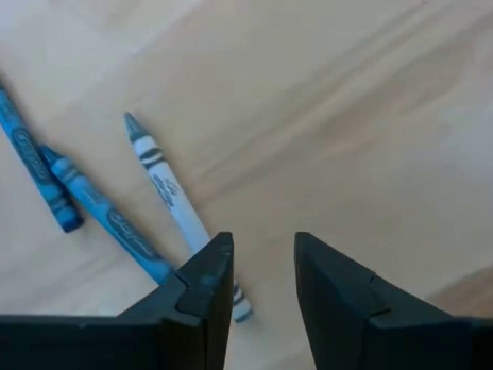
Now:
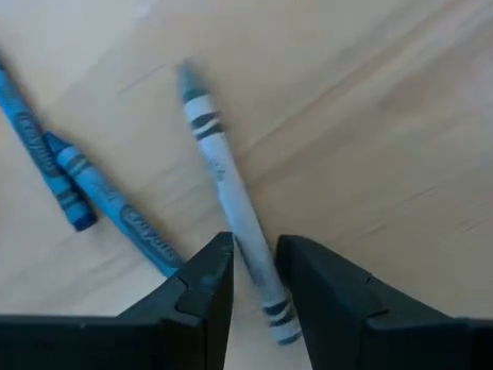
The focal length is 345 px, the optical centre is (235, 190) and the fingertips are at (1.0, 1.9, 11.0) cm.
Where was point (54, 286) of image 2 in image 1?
[39, 283]
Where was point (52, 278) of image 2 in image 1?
[37, 275]
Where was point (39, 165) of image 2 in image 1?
[33, 173]
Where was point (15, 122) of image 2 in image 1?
[12, 136]
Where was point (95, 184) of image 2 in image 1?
[85, 190]
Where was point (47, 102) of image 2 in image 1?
[43, 119]
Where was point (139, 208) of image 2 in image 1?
[124, 212]
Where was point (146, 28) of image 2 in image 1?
[135, 64]
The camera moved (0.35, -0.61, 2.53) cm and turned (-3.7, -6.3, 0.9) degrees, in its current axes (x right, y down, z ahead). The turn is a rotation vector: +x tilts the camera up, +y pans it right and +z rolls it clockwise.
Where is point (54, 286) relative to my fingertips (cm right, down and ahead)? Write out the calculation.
Same point in image 1: (39, 283)
Lens distortion: small
Corrected for the turn = (39, 283) rotated by (3.7, 6.3, -0.9) degrees = (90, 258)
Shift in x = 90 - 54 = 36 px
Pixels from centre = 90 - 235 = -145 px
Depth = (focal length × move right - pixels from centre × move ahead) / shift = (345 × 0.35 - (-145) × 2.53) / 36 = (120.75 - (-366.85)) / 36 = 487.6 / 36 = 13.5 cm
Right of the camera = (x - centre x) × depth / focal length = (54 - 235) × 13.5 / 345 = -7.1 cm
Down from the camera = (y - centre y) × depth / focal length = (286 - 190) × 13.5 / 345 = 3.8 cm
Offset = (right, down, depth) - fingertips = (-7.1, 3.8, 13.5) - (1.0, 1.9, 11.0) = (-8.1, 1.9, 2.5) cm
Between the fingers? no
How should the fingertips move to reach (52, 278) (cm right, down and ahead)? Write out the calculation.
Same point in image 1: (37, 275)
Lens distortion: small
Corrected for the turn = (37, 275) rotated by (3.7, 6.3, -0.9) degrees = (88, 250)
Shift in x = 88 - 52 = 36 px
Pixels from centre = 88 - 235 = -147 px
Depth = (focal length × move right - pixels from centre × move ahead) / shift = (345 × 0.35 - (-147) × 2.53) / 36 = (120.75 - (-371.91)) / 36 = 492.66 / 36 = 13.7 cm
Right of the camera = (x - centre x) × depth / focal length = (52 - 235) × 13.7 / 345 = -7.3 cm
Down from the camera = (y - centre y) × depth / focal length = (278 - 190) × 13.7 / 345 = 3.5 cm
Offset = (right, down, depth) - fingertips = (-7.3, 3.5, 13.7) - (1.0, 1.9, 11.0) = (-8.3, 1.6, 2.7) cm
Between the fingers? no
